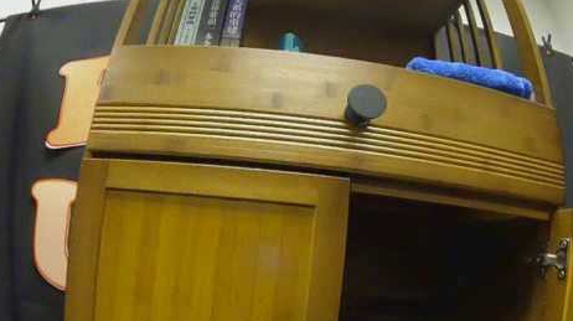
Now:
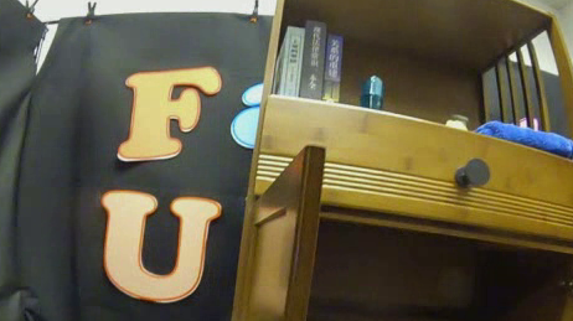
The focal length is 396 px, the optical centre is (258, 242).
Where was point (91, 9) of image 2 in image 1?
[35, 4]
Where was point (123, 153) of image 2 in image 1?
[50, 140]
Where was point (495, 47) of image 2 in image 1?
[440, 1]
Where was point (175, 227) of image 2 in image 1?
hidden
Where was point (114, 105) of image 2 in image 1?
[48, 95]
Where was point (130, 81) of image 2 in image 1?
[63, 69]
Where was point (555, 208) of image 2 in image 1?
[501, 155]
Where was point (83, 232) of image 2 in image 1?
[18, 224]
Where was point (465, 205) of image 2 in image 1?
[361, 148]
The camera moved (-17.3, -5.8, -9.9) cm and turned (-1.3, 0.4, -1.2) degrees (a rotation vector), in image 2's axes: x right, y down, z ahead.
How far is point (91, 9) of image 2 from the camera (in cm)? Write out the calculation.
Same point in image 1: (35, 4)
Lens distortion: too large to triangulate
Depth by eye: about 102.6 cm
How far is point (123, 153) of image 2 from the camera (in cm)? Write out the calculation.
Same point in image 1: (50, 140)
Lens distortion: too large to triangulate
Depth by eye: about 101.2 cm
